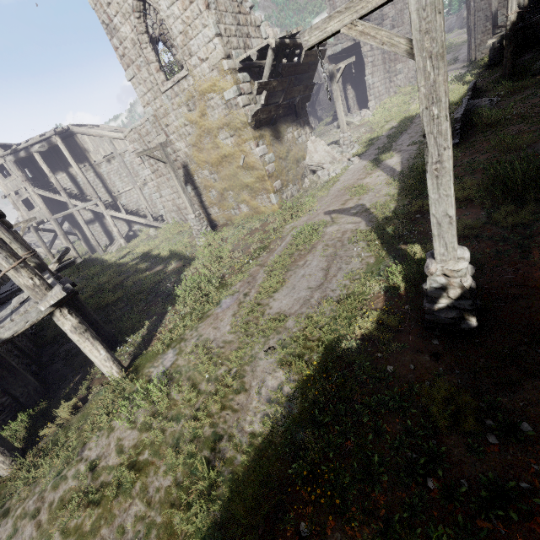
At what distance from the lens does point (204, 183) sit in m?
14.8

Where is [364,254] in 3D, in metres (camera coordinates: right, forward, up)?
(2.54, 7.23, 0.42)

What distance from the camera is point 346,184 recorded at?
40.6 ft

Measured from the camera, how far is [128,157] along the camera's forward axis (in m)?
23.6

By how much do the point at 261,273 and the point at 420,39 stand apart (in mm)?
6408

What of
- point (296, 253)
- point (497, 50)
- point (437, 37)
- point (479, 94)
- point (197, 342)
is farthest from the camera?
point (497, 50)

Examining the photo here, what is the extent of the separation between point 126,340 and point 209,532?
22.5 feet

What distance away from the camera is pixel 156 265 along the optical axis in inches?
601

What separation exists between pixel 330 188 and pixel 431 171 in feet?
31.6

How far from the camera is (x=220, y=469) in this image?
3863mm

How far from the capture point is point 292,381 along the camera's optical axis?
15.6ft

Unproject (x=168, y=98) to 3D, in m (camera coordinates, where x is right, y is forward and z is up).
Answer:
(-4.88, 12.97, 8.25)

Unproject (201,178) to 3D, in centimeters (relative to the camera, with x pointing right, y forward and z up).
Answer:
(-377, 1480, 502)

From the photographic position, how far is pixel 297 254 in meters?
8.67

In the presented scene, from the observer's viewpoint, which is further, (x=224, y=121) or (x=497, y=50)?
(x=497, y=50)

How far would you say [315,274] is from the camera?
23.6 feet

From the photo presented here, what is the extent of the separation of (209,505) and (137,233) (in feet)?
87.4

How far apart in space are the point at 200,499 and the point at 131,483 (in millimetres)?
1367

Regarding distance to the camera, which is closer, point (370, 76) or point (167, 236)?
point (167, 236)

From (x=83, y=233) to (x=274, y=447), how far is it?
2938 centimetres

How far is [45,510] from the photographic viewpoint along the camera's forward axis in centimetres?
439

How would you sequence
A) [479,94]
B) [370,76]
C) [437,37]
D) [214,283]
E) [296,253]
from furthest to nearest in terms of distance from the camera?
[370,76], [479,94], [214,283], [296,253], [437,37]

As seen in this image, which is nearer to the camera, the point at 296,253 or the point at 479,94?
the point at 296,253
